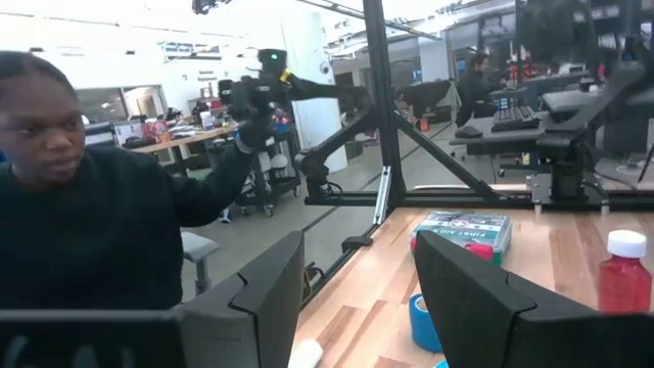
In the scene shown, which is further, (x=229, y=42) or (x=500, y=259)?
(x=229, y=42)

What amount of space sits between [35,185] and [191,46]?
433.9cm

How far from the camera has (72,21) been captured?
369.3 cm

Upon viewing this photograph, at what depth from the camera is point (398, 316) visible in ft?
1.467

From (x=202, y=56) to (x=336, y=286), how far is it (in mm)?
4500

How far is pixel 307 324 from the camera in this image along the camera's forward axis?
1.519 feet

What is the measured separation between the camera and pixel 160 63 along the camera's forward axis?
413.8 cm

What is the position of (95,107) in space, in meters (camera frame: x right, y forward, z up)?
(-2.765, 3.911, 0.943)

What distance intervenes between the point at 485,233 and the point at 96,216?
63.9 centimetres

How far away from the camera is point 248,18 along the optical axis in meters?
4.286

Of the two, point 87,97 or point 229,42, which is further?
point 229,42

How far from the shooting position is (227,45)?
14.280ft

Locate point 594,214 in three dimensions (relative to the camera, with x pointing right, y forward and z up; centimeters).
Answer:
(50.7, 62.5, -5.1)

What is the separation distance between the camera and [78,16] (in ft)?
12.215

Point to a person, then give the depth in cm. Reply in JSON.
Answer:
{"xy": [71, 204], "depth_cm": 52.6}

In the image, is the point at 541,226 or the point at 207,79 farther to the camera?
the point at 207,79

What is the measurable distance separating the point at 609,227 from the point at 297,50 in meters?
3.895

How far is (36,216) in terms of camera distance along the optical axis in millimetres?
498
